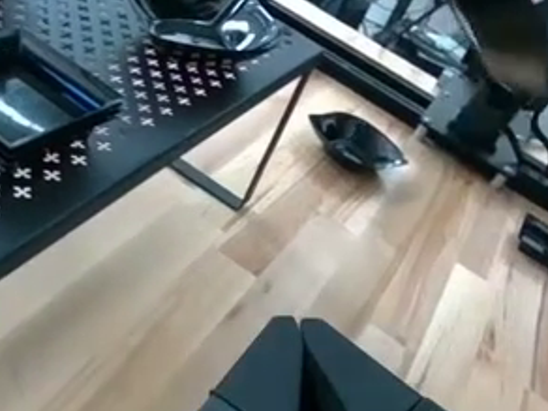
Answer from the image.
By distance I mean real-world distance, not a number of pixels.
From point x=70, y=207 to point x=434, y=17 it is 120.1in.
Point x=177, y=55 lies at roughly 13.8in from the camera.
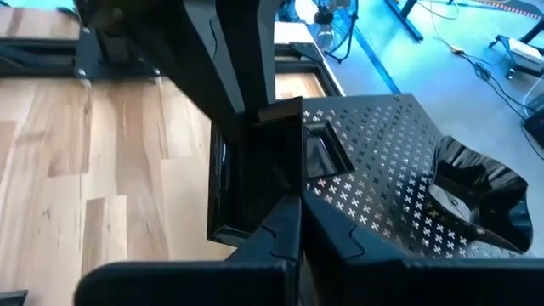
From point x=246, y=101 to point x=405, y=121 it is 9.7in.
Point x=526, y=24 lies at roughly 138.1in from the camera.
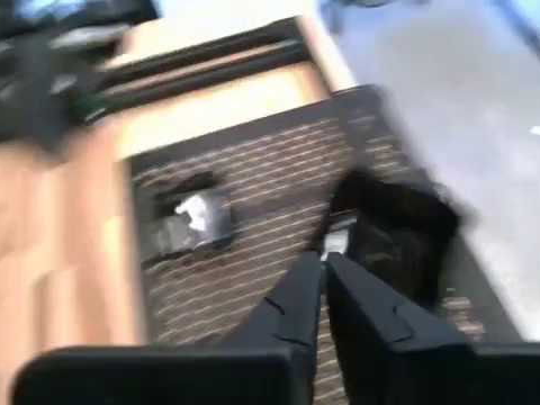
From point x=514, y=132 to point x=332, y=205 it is 58.6in.
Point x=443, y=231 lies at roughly 8.7in from the camera.
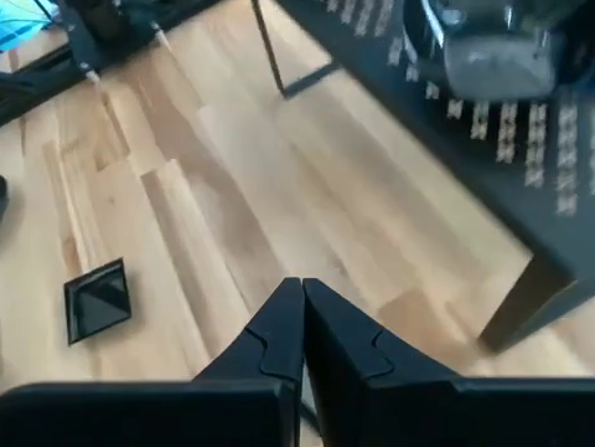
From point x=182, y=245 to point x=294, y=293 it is 11.8in.
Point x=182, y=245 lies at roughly 14.6in from the camera.
